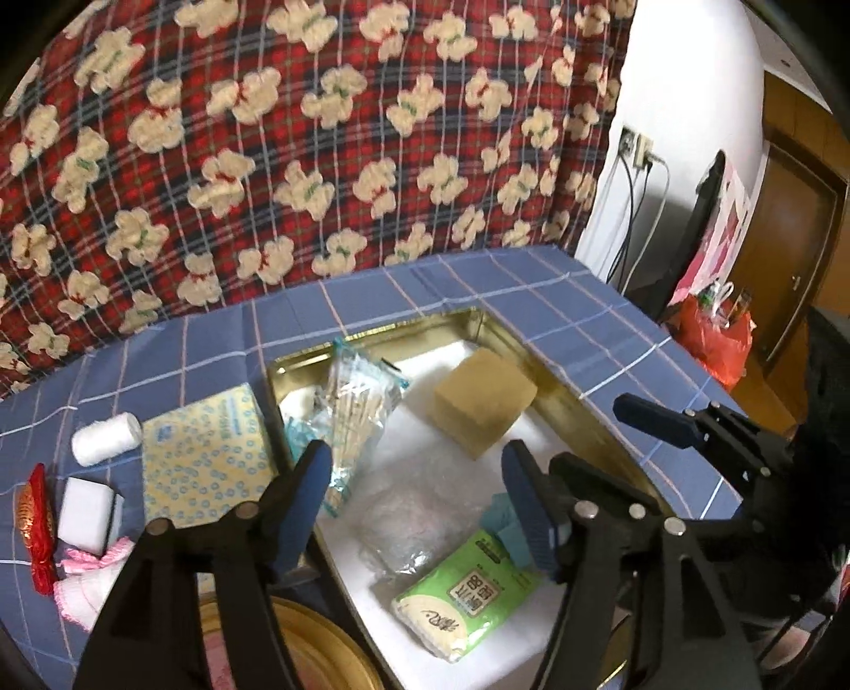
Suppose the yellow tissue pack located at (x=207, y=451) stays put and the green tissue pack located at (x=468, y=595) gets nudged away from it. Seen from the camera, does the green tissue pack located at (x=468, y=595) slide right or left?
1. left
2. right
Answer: 2.
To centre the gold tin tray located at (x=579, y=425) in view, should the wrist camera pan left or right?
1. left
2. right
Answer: 2.
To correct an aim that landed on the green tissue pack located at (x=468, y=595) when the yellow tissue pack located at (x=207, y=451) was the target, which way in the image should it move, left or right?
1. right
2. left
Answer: 2.
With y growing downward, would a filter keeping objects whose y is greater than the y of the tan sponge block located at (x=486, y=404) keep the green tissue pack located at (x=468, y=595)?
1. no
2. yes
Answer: 2.
